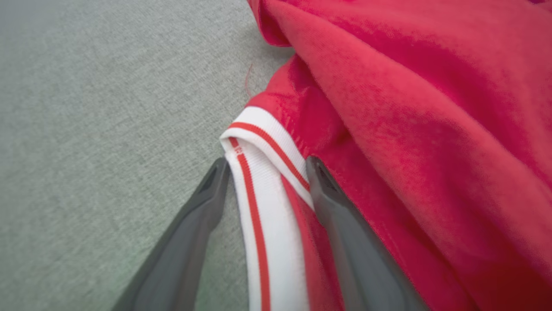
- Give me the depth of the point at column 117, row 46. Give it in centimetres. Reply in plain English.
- Measured from the camera, the point at column 117, row 46 is 13.1 cm away.
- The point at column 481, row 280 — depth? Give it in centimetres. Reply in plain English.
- The distance between the camera and the point at column 481, row 280 comes out to 7.1 cm.
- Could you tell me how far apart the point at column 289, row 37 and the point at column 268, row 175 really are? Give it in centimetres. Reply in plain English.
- Measured in 3D, the distance from the point at column 289, row 37 to the point at column 268, row 175 is 6.9 cm.
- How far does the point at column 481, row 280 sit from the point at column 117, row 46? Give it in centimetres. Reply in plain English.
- The direct distance between the point at column 117, row 46 and the point at column 481, row 280 works out to 21.7 cm.
